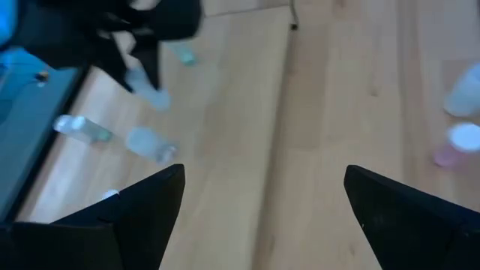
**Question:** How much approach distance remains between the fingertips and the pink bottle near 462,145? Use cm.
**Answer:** 10.8cm

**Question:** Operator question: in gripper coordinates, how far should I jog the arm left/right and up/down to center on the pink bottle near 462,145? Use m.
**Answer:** right: 0.190m; down: 0.026m

